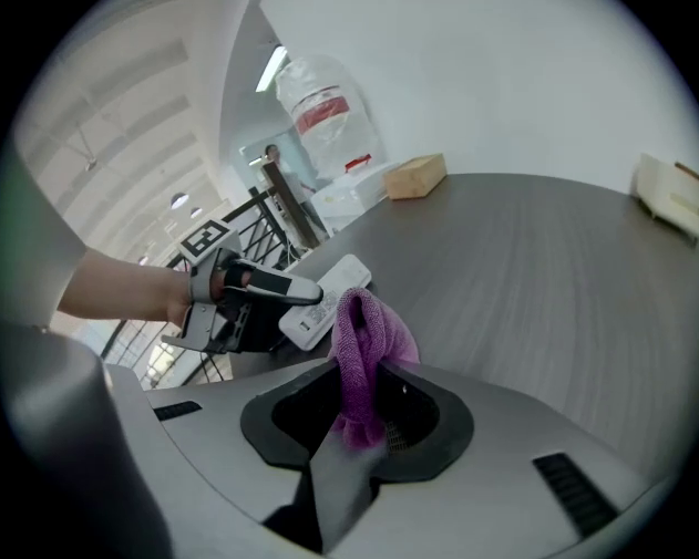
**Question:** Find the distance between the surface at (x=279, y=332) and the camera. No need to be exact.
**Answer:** 8 inches

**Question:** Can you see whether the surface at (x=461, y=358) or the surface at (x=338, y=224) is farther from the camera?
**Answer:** the surface at (x=338, y=224)

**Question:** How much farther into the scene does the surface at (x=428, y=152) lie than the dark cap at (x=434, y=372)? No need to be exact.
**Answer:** not in the image

